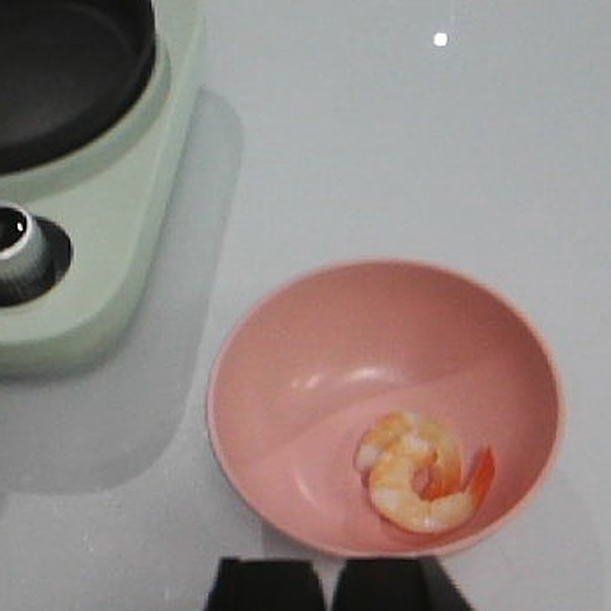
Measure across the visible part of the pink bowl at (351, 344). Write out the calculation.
Real span ~ 13.4 cm
Edge pixels: (208, 408), (560, 408)
Apparent span = 560 - 208 = 352 px
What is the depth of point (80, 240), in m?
0.379
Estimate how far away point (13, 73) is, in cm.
44.2
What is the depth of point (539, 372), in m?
0.341
